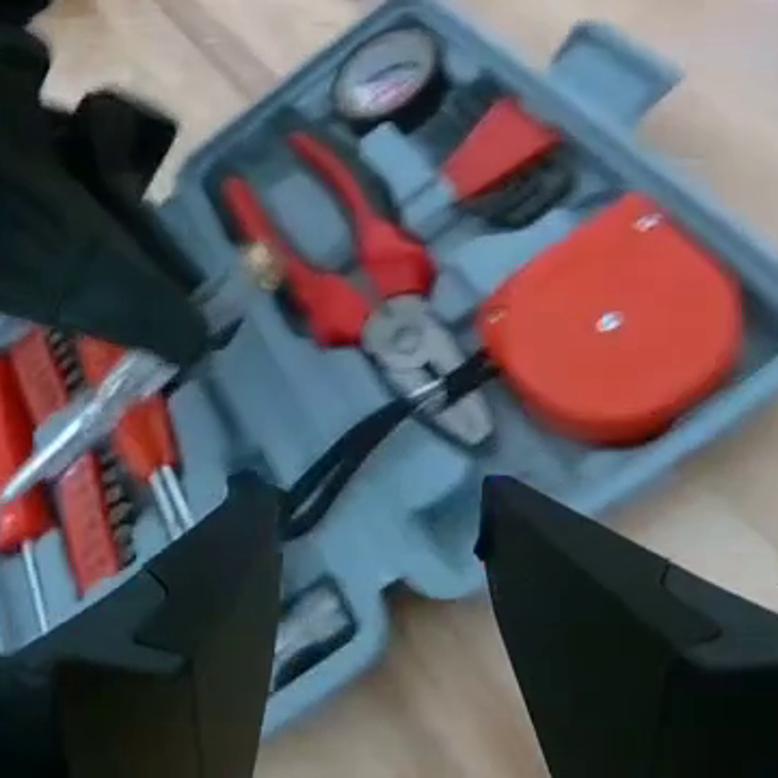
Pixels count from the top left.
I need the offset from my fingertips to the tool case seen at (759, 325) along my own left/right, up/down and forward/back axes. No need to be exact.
right: 10 cm, up: 1 cm, forward: 8 cm
